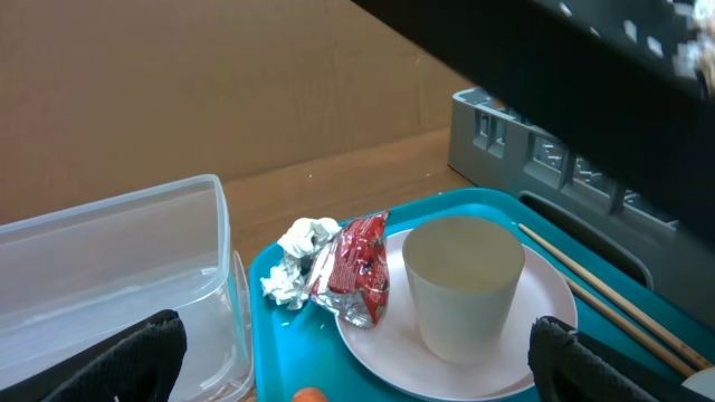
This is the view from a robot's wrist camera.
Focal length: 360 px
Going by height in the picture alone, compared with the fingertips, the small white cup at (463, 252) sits higher.
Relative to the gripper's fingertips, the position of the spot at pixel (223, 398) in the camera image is lower.
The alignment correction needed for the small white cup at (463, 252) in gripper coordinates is 6.7 centimeters right and 5.9 centimeters down.
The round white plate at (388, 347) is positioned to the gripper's right.
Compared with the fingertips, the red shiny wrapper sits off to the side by 0.7 centimeters left.
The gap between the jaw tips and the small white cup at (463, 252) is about 15.2 centimeters.
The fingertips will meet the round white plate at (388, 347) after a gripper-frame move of 2.3 centimeters right, 14.8 centimeters down and 12.7 centimeters forward.
